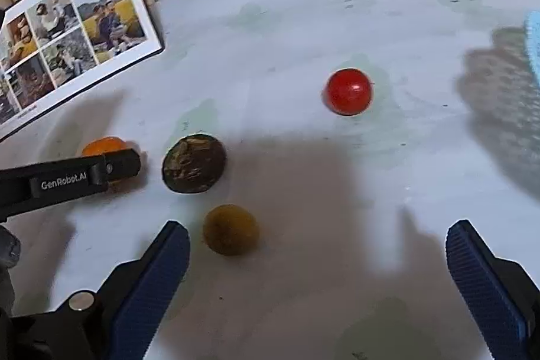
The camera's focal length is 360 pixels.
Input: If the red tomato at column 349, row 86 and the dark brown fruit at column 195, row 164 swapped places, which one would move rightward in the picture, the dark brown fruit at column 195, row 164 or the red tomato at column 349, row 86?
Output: the dark brown fruit
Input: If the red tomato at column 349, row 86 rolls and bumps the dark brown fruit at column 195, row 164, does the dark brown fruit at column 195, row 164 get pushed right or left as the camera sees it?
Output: left
